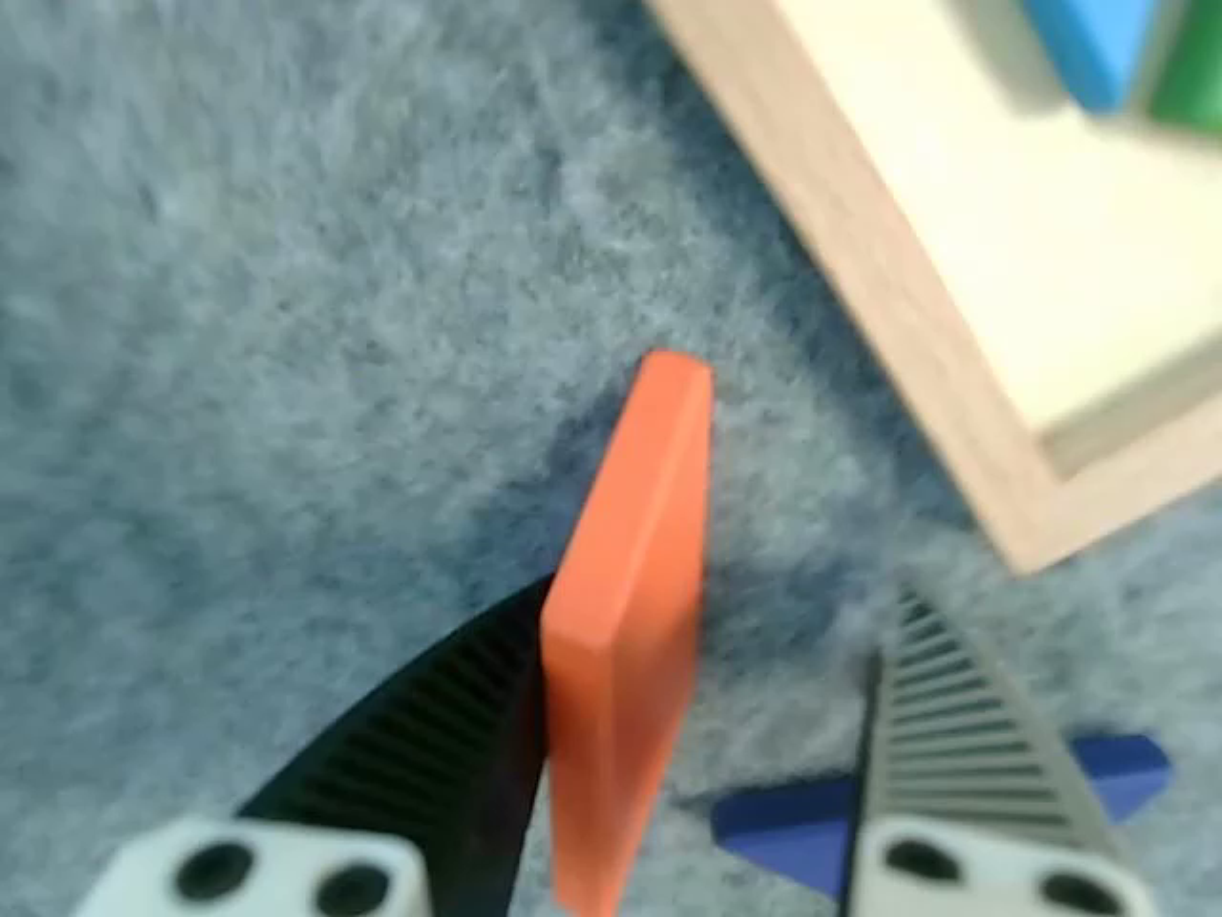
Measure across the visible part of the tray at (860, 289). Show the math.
True size ≈ 3.2 cm
Edges: (842, 297), (1116, 122)
Size in the image = √((1116 - 842)² + (297 - 122)²) = 325 px
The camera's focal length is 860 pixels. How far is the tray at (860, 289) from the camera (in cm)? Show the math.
Depth = focal length · true size / size in the image = 860 · 3.2 / 325 = 8.5 cm
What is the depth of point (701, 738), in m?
0.13
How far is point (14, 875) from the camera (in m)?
0.15
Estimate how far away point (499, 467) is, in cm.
11.0
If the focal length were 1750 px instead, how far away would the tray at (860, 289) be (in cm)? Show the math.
Depth = focal length · true size / size in the image = 1750 · 3.2 / 325 = 17.2 cm
